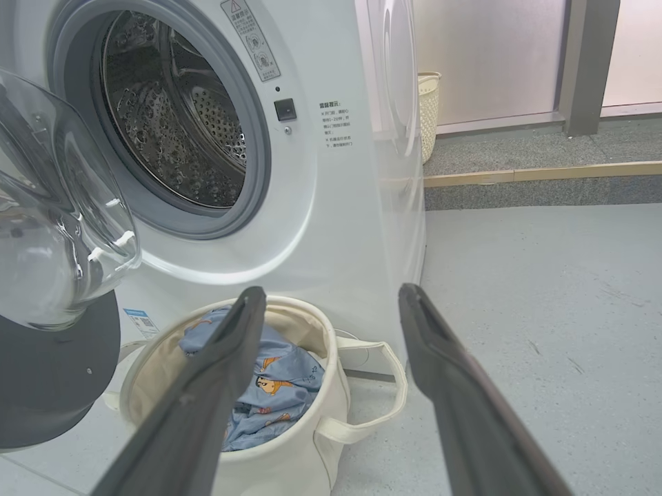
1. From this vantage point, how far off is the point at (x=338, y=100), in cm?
34.2 centimeters
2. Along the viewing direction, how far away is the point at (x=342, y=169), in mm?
384 millimeters
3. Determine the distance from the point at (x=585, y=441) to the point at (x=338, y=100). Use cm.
55.9 centimeters
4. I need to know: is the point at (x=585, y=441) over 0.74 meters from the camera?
No
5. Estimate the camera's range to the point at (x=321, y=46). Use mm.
319 millimeters
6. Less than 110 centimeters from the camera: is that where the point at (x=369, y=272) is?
Yes
